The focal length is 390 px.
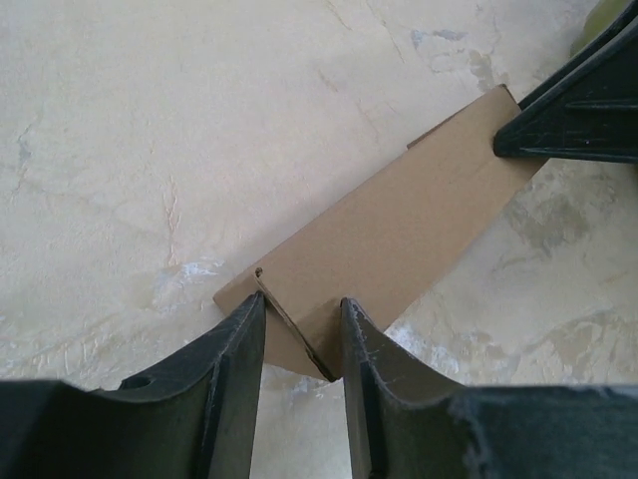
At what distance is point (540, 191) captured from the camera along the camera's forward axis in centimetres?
33.2

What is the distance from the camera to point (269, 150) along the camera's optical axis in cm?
28.4

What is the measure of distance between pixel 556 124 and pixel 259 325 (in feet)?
0.553

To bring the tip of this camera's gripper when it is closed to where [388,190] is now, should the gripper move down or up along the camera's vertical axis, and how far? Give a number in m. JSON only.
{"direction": "up", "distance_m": 0.048}

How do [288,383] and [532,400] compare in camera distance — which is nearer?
[532,400]

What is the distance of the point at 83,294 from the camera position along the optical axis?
0.707 ft

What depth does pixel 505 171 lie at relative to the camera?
0.205 meters

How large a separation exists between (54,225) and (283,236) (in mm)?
136

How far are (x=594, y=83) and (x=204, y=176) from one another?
22.4 cm

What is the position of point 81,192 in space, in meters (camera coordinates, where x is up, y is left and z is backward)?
(0.031, 0.152, -0.239)

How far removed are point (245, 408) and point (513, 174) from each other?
0.586 ft

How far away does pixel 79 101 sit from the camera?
0.866ft

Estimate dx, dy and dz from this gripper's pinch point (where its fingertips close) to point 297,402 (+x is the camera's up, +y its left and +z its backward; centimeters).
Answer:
(-6.6, 0.8, -7.1)

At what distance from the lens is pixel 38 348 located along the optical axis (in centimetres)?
20.0

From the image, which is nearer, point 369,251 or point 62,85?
point 369,251

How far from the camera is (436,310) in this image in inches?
10.34

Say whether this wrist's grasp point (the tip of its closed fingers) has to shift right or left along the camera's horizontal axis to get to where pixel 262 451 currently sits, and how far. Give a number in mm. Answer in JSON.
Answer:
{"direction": "left", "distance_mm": 25}

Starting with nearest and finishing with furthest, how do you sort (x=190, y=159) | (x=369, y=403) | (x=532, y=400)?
(x=532, y=400)
(x=369, y=403)
(x=190, y=159)

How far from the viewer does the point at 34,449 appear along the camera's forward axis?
1.34 inches

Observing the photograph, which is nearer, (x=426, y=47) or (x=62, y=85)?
(x=62, y=85)

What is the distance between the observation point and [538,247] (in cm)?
30.5

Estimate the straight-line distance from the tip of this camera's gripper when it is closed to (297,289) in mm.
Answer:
7

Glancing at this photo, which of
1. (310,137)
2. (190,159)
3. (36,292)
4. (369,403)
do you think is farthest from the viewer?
(310,137)

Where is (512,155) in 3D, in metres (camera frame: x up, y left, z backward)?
(0.046, -0.098, -0.201)

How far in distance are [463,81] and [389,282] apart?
11.16 inches

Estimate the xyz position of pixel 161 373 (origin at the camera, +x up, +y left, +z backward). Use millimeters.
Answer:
(-27, 33, -78)

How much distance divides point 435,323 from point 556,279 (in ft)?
0.378
